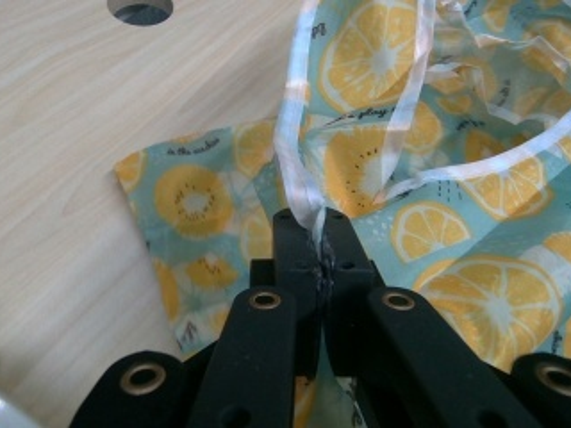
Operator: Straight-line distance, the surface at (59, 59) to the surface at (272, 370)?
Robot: About 28.5 cm
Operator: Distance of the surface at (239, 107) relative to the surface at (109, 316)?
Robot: About 16.1 cm
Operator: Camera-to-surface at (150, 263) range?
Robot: About 21.2 cm
